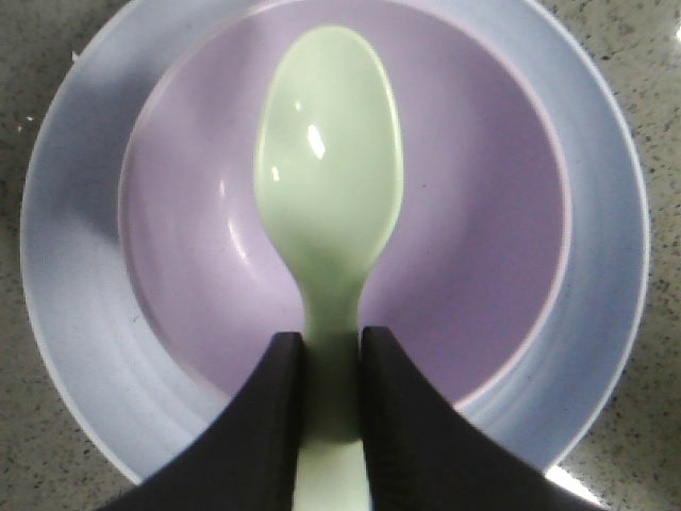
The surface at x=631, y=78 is 0 centimeters above the countertop.
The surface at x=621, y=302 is 3 centimeters above the countertop.
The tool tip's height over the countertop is 10 centimeters.
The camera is 22 centimeters above the countertop.
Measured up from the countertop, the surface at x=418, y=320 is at 3 centimeters.
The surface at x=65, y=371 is 3 centimeters above the countertop.
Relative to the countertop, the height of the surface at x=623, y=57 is 0 centimeters.
